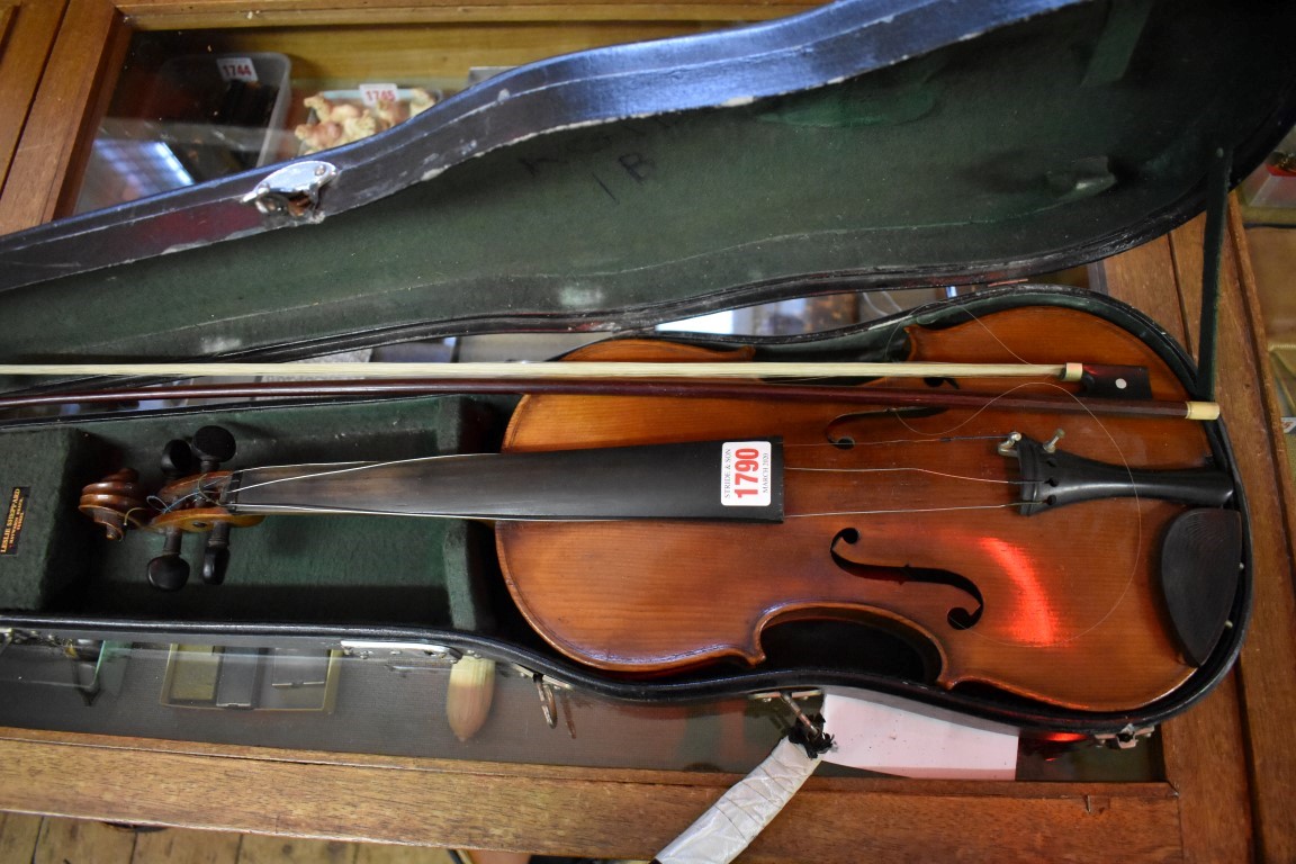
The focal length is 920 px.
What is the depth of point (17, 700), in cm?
57.7
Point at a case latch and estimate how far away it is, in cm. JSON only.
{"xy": [291, 190], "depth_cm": 39.9}
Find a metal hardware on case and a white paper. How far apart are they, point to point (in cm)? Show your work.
Metal hardware on case: at (397, 649), depth ≈ 50.6 cm
White paper: at (914, 741), depth ≈ 50.5 cm
Difference in the image plane ≈ 29.0 cm
Depth difference = 50.6 - 50.5 = 0.1 cm
Distance = sqrt(difference in the image plane^2 + depth difference^2) = sqrt(29.0^2 + 0.1^2) = 29.0 cm
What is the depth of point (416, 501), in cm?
46.3
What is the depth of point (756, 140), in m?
0.433
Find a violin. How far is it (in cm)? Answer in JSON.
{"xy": [820, 516], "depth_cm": 46.2}
